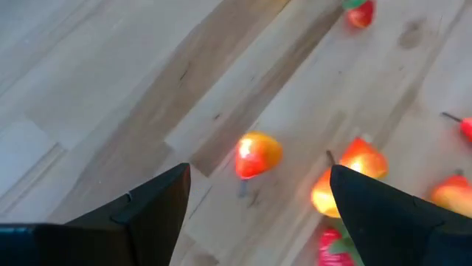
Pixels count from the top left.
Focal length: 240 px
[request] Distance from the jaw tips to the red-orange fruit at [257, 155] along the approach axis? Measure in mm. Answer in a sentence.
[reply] The forward offset of the red-orange fruit at [257, 155] from the gripper's fingertips along the gripper's pointing direction is 49 millimeters.
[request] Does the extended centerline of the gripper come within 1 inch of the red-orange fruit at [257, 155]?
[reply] Yes.
